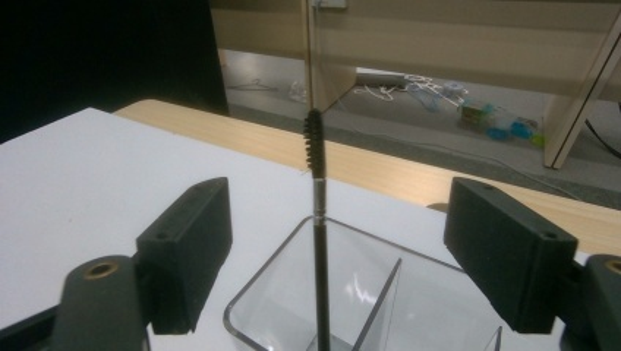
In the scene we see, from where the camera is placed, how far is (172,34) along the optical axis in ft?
3.38

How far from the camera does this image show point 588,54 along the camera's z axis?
3.426 ft

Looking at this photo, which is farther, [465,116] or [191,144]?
[465,116]

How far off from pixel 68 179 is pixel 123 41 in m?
0.71

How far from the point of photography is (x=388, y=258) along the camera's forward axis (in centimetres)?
13.1

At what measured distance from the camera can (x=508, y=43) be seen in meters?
1.14

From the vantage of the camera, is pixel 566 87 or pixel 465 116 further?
pixel 465 116

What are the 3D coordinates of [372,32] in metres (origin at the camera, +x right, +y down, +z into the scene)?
(0.262, -0.598, 1.330)

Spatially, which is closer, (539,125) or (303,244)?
(303,244)

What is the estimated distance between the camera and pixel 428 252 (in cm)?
24.7

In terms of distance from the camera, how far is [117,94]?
912 millimetres

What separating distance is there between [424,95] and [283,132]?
65.76 inches

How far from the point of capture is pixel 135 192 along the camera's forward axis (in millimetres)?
326

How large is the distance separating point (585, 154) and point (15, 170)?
1.85 meters

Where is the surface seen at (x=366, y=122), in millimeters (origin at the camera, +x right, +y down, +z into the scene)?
(301, -283, 1690)

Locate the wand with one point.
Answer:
(317,192)

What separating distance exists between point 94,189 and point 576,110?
1.48 metres

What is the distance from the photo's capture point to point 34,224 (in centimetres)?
29.6

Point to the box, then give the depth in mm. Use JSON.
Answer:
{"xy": [381, 300], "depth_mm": 115}
